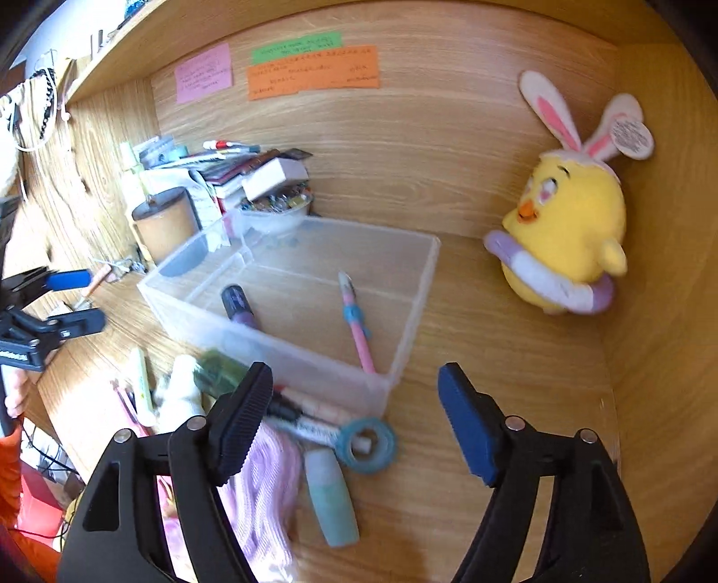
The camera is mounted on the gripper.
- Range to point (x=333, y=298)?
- Point (x=333, y=298) sits about 30 cm away.
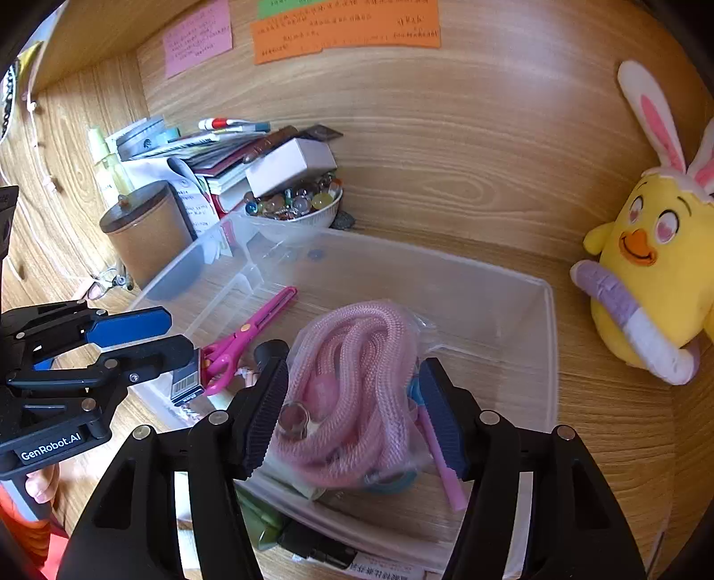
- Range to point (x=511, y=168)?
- Point (x=511, y=168) sits about 22 cm away.
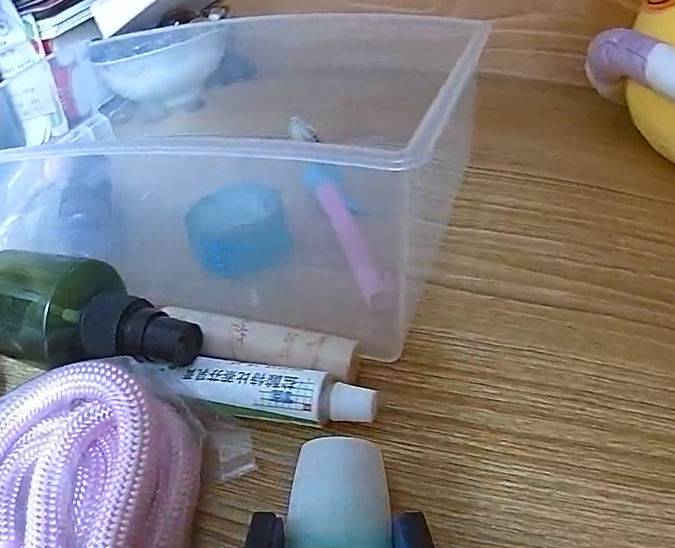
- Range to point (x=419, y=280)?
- Point (x=419, y=280) sits about 17 cm away.
